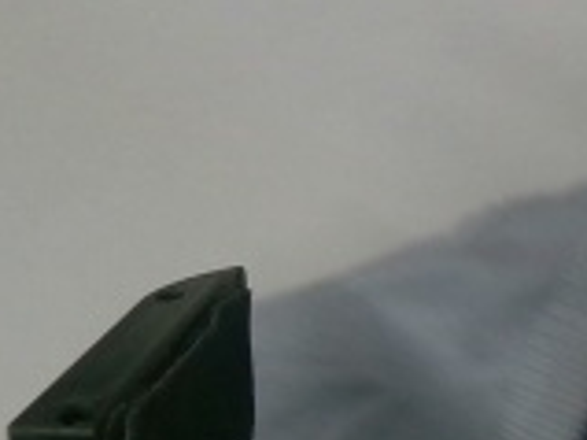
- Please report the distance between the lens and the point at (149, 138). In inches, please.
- 9.4in.
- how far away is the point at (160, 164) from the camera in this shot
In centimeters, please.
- 23.3cm.
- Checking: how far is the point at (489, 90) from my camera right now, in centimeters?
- 20.7cm.
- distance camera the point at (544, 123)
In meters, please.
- 0.196m.
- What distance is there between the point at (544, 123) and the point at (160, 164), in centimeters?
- 10.5cm.
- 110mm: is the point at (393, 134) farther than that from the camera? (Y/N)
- Y.
